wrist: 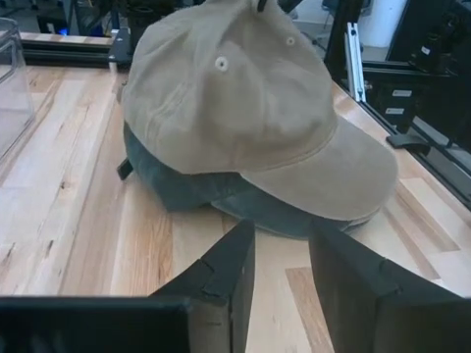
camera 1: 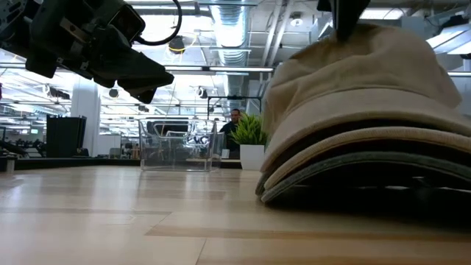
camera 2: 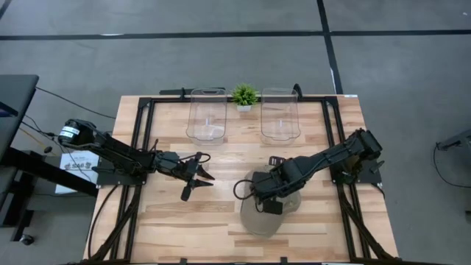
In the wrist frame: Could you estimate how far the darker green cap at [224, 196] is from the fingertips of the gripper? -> 16.5 centimetres
